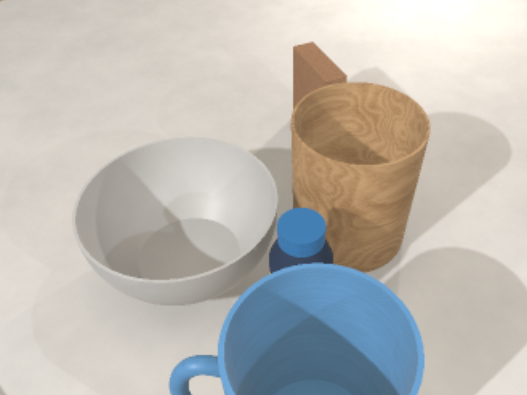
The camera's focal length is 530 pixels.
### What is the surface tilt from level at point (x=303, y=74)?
90 degrees

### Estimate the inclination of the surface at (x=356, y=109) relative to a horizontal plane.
89 degrees

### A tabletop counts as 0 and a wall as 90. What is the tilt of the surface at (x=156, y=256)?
0 degrees

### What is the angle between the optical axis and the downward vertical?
45 degrees

